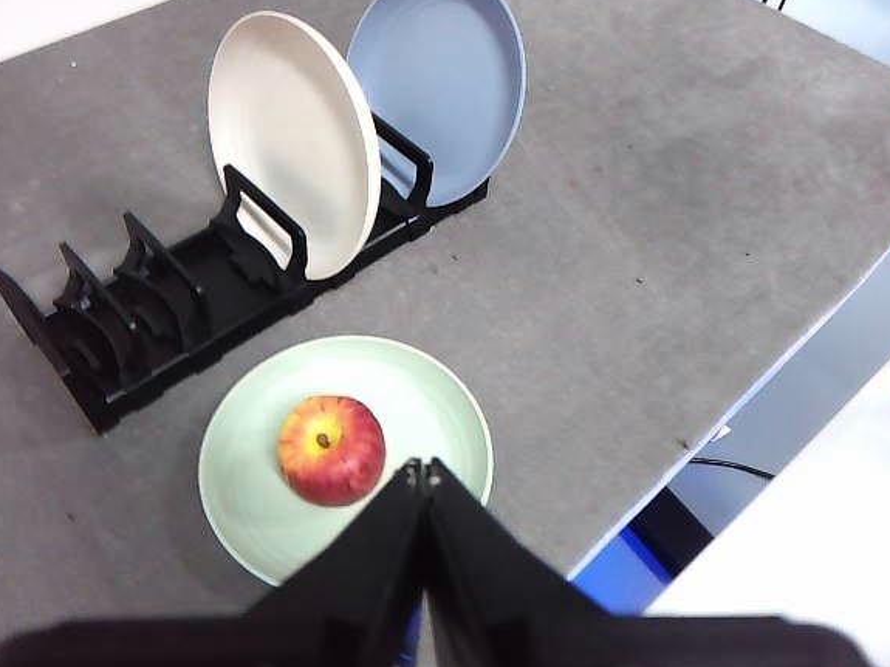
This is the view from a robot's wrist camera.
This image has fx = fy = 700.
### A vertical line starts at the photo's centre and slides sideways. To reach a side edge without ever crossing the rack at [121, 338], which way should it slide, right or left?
right

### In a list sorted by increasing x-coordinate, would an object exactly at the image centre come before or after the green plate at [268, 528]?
after

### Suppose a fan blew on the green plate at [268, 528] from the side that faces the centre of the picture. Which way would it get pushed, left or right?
left

